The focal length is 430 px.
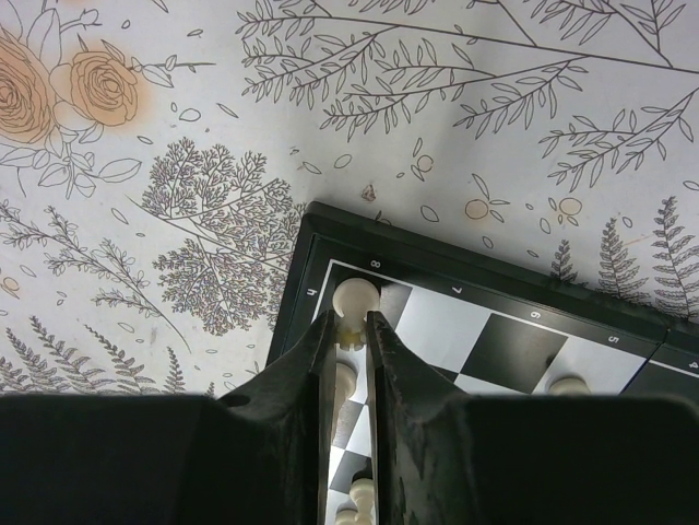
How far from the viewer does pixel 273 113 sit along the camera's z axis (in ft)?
0.508

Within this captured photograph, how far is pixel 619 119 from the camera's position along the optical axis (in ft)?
0.466

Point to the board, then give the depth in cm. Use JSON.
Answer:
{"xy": [492, 293], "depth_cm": 15.8}

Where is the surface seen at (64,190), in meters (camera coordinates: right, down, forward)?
(-0.122, -0.032, 0.179)

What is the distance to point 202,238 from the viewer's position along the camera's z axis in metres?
0.181

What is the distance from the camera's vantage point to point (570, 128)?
0.476 feet

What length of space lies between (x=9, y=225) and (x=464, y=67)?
0.669 ft

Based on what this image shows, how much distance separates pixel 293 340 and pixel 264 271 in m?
0.032

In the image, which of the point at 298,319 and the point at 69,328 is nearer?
the point at 298,319

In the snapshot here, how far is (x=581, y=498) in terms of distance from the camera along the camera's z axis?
1.14 inches

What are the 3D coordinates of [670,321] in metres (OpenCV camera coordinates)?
(0.123, 0.021, 0.164)

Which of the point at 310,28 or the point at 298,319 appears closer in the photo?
the point at 310,28

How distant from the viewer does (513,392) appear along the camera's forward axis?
0.184 meters

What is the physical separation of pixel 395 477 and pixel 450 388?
3.0cm

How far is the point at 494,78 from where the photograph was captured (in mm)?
141

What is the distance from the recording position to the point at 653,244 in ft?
0.523

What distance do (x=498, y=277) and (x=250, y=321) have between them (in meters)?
0.111

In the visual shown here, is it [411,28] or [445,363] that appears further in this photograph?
[445,363]
